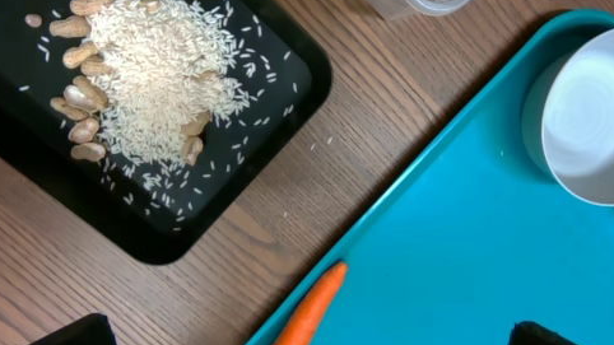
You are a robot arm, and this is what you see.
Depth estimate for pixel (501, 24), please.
30.5 cm
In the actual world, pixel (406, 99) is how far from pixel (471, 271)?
15.3 cm
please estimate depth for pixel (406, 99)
31.1 cm
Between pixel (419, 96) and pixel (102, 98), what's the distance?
22.7 cm
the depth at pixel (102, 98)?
28.8 cm
